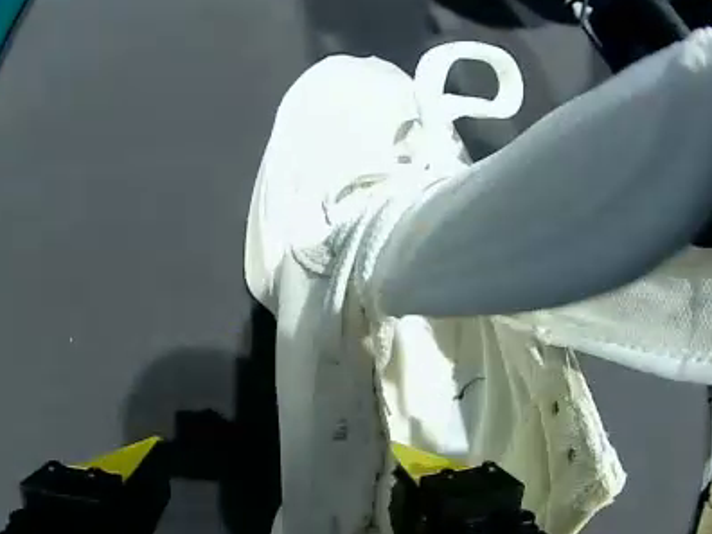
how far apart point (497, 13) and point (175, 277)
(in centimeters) 36.3
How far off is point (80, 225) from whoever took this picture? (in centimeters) 16.1
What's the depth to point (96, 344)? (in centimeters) 14.7
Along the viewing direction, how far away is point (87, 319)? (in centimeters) 15.0
